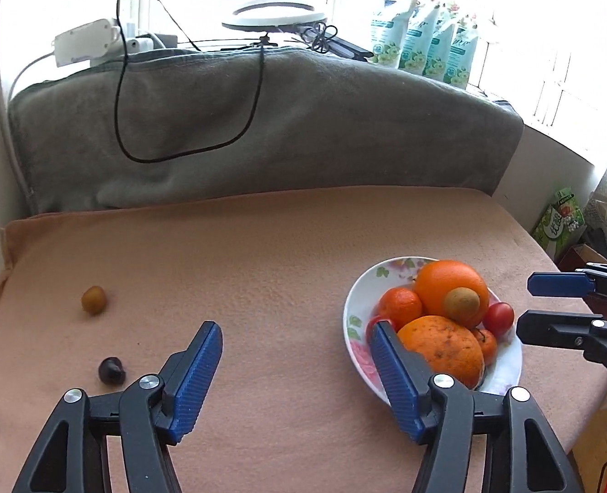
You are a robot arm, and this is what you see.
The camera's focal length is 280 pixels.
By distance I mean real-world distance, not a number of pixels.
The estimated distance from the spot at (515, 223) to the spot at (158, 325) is 0.59 m.
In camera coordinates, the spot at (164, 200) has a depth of 0.31 m.
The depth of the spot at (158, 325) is 0.22 m.
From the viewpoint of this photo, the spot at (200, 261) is 0.28 m away.
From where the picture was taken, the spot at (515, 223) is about 0.42 m away.
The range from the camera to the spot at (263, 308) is 0.25 m.
